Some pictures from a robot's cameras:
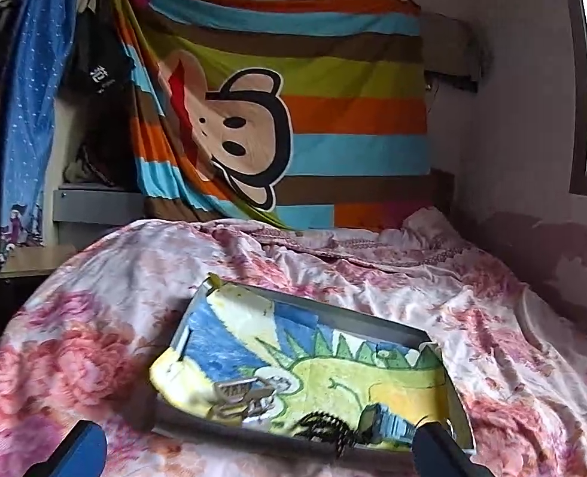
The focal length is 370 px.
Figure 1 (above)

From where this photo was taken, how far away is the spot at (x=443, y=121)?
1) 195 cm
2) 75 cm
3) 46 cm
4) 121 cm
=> 1
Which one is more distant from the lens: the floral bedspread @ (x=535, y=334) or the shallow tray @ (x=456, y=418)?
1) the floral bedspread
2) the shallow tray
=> 1
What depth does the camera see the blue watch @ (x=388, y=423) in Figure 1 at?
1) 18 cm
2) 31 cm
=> 2
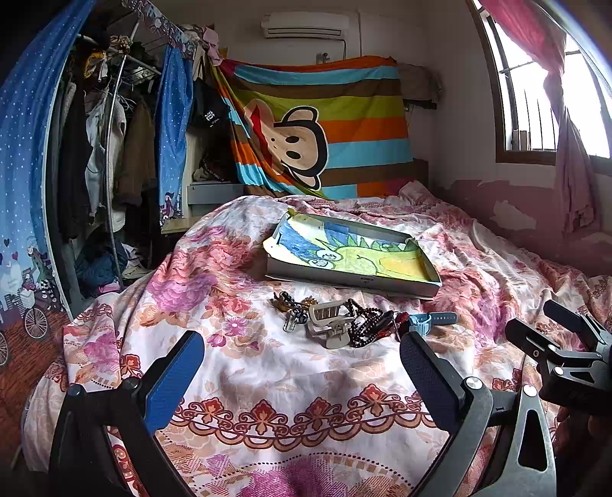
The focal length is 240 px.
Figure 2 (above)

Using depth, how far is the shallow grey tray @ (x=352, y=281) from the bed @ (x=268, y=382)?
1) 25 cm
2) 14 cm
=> 1
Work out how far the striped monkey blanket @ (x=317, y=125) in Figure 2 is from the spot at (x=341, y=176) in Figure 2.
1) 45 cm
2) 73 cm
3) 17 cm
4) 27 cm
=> 1
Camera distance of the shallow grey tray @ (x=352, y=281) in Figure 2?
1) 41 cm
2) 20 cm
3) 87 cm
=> 1
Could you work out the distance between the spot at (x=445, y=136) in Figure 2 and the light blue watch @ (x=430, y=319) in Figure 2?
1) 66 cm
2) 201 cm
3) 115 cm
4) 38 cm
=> 2
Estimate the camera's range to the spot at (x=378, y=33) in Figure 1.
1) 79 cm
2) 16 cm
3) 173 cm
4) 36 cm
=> 3
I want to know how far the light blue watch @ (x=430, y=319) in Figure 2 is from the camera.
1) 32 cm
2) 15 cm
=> 1
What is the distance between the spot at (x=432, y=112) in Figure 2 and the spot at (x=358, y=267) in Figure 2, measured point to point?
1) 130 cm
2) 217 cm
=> 2
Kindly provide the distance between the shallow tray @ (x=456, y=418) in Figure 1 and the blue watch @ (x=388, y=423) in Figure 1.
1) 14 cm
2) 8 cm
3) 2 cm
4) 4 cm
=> 1
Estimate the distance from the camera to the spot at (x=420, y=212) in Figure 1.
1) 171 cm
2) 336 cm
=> 1
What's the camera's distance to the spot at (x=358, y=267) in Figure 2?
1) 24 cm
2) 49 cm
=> 2
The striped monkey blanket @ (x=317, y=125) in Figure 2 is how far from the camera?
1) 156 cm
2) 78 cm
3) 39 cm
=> 1
